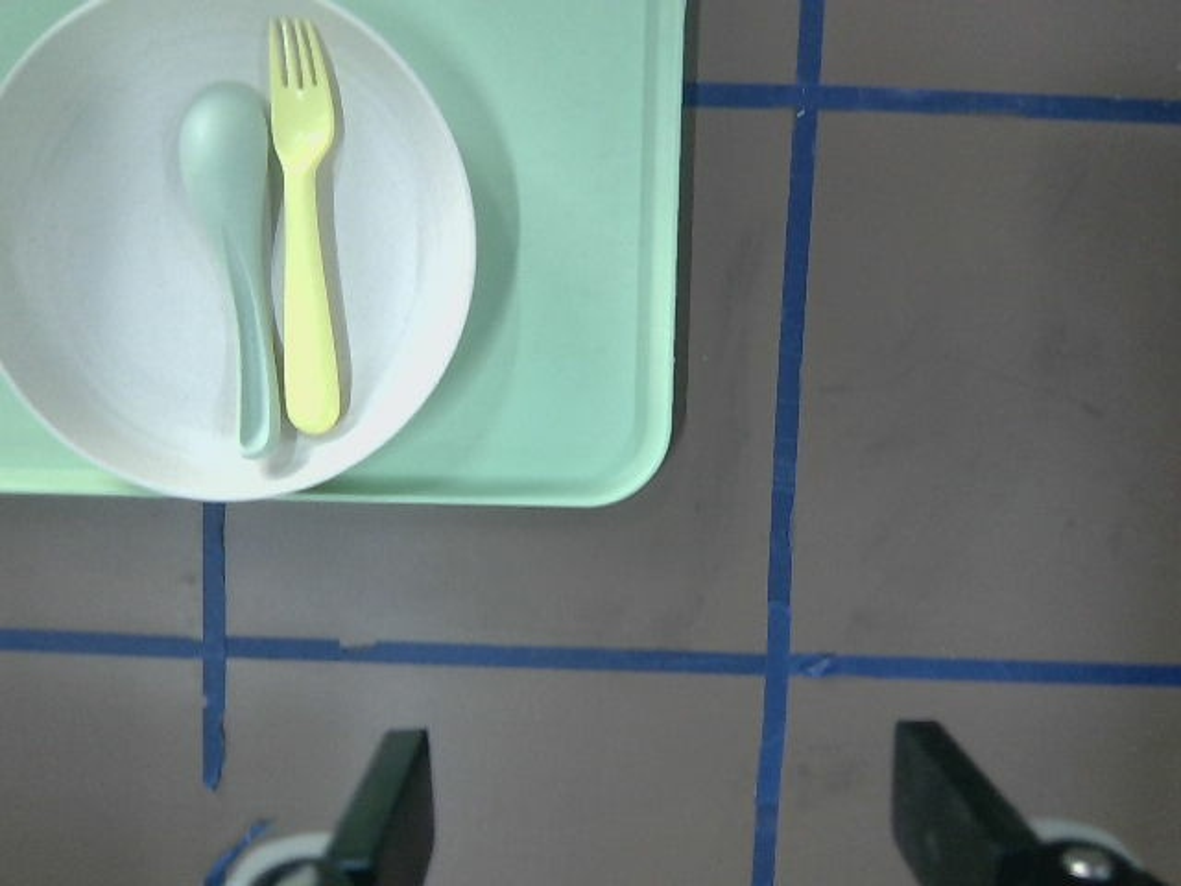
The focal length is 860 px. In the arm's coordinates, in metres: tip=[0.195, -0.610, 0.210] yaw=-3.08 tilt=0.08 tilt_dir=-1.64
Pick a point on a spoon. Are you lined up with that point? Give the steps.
Spoon: at (224, 130)
Where the gripper would land: (622, 567)
Gap right in the picture ≈ -0.152 m
Gap up in the picture ≈ 0.181 m
Picture right, in the arm's axes = (cos(yaw), sin(yaw)) = (cos(-3.08), sin(-3.08)) = (-0.998, -0.062)
Picture up, in the arm's axes = (-sin(yaw), cos(yaw)) = (0.062, -0.998)
Move = gap right × picture right + gap up × picture up = -0.152 × (-0.998, -0.062) + 0.181 × (0.062, -0.998) = (0.163, -0.171) m
Goal = tip + move = (0.195, -0.610) + (0.163, -0.171) = (0.358, -0.781) m
Distance to move = √(0.163² + (-0.171)²) = 0.236 m
Lined up (within 0.02 m)? 0.236 ≥ 0.02, so no
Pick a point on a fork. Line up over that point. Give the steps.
Fork: at (301, 106)
Where the gripper would land: (622, 567)
Gap right in the picture ≈ -0.124 m
Gap up in the picture ≈ 0.191 m
Picture right, in the arm's axes = (cos(yaw), sin(yaw)) = (cos(-3.08), sin(-3.08)) = (-0.998, -0.062)
Picture up, in the arm's axes = (-sin(yaw), cos(yaw)) = (0.062, -0.998)
Move = gap right × picture right + gap up × picture up = -0.124 × (-0.998, -0.062) + 0.191 × (0.062, -0.998) = (0.136, -0.183) m
Goal = tip + move = (0.195, -0.610) + (0.136, -0.183) = (0.331, -0.793) m
Distance to move = √(0.136² + (-0.183)²) = 0.228 m
Lined up already (within 0.02 m)? 0.228 ≥ 0.02, so no
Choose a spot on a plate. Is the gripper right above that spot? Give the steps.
Plate: at (117, 331)
Where the gripper would land: (622, 567)
Gap right in the picture ≈ -0.207 m
Gap up in the picture ≈ 0.105 m
Picture right, in the arm's axes = (cos(yaw), sin(yaw)) = (cos(-3.08), sin(-3.08)) = (-0.998, -0.062)
Picture up, in the arm's axes = (-sin(yaw), cos(yaw)) = (0.062, -0.998)
Move = gap right × picture right + gap up × picture up = -0.207 × (-0.998, -0.062) + 0.105 × (0.062, -0.998) = (0.213, -0.092) m
Goal = tip + move = (0.195, -0.610) + (0.213, -0.092) = (0.408, -0.702) m
Distance to move = √(0.213² + (-0.092)²) = 0.232 m
Lined up (within 0.02 m)? 0.232 ≥ 0.02, so no
